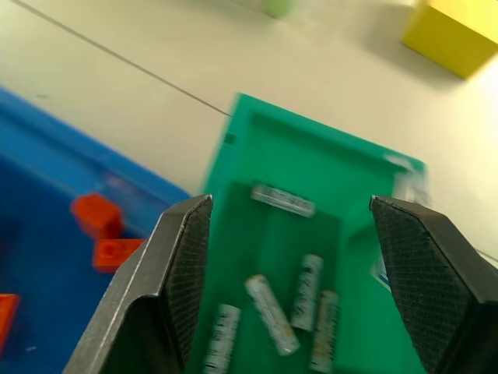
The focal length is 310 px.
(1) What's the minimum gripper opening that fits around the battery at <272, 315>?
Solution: Around 0.013 m.
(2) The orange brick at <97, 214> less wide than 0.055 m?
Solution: Yes.
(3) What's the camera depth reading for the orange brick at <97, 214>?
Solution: Around 0.167 m.
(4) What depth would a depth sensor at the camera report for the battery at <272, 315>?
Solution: Around 0.184 m.
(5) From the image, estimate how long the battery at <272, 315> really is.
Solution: Around 0.049 m.
